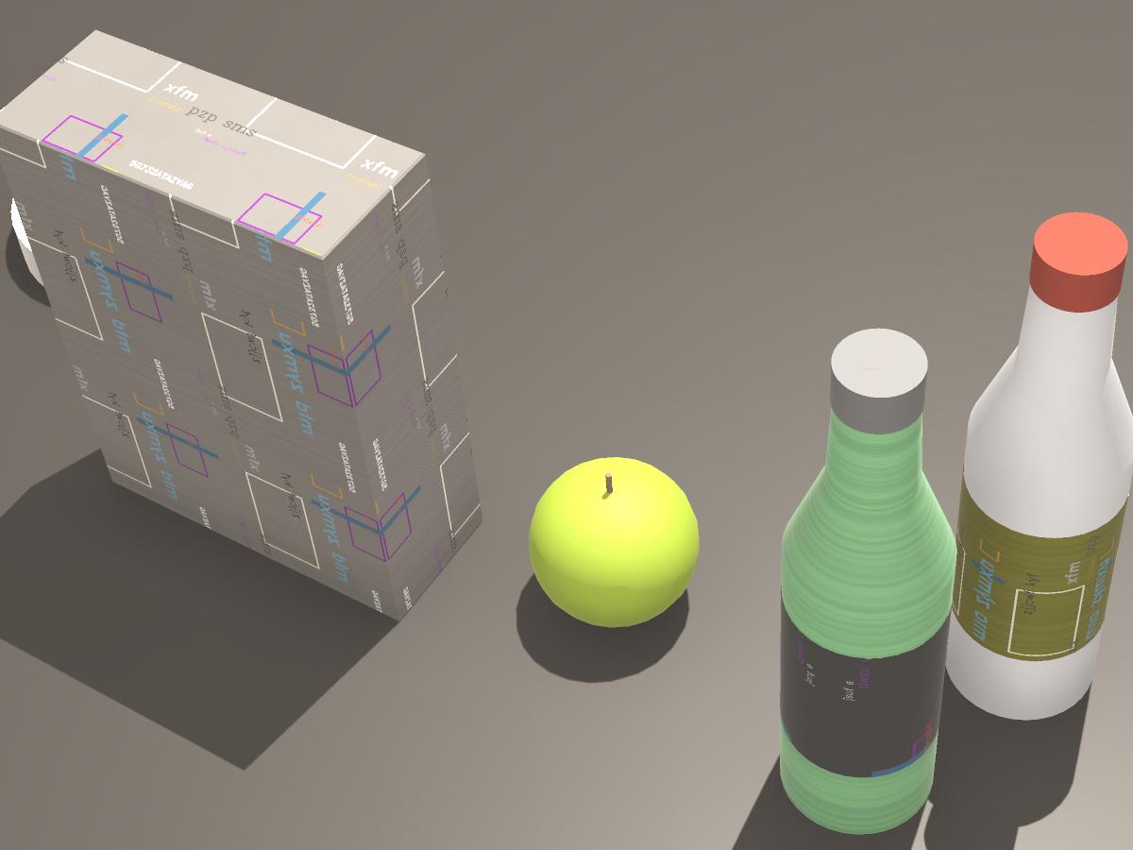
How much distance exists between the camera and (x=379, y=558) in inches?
34.44

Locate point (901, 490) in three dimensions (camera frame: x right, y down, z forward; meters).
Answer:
(0.109, 0.021, 0.694)

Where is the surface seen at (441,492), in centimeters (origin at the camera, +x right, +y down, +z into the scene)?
(-5.2, 2.8, 89.3)

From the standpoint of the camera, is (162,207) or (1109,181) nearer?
(162,207)

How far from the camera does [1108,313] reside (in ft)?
2.321

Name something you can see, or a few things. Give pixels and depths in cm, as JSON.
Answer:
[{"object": "bottle", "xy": [866, 602], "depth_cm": 71.5}]

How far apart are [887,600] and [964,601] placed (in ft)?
0.381

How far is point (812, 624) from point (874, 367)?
11.0 cm

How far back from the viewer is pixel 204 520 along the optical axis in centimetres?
94.2

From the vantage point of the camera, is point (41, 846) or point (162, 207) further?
point (41, 846)

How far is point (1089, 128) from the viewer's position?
3.552 ft

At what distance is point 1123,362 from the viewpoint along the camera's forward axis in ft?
3.197

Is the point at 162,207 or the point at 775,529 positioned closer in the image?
the point at 162,207

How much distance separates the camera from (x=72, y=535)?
3.113 ft

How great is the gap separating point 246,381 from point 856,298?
320 millimetres

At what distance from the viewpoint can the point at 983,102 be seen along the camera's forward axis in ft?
3.616

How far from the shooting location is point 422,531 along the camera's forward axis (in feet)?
2.923

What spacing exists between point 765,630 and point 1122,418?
0.201 m
